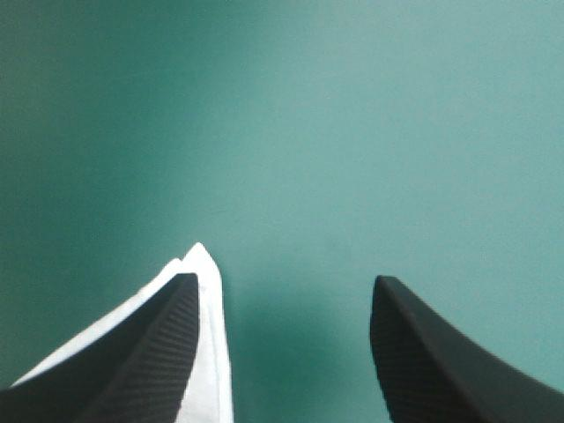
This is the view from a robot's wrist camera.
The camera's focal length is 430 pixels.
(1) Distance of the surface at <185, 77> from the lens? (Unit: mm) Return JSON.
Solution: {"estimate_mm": 233}
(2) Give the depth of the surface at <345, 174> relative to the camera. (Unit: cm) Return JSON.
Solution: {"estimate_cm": 22.0}
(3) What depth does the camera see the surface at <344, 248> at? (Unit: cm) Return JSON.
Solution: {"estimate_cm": 21.1}
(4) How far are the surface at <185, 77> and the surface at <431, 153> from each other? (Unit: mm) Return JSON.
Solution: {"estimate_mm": 134}
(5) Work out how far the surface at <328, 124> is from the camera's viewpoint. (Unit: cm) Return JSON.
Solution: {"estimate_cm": 22.7}
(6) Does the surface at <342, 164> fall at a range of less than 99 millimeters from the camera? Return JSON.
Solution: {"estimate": false}
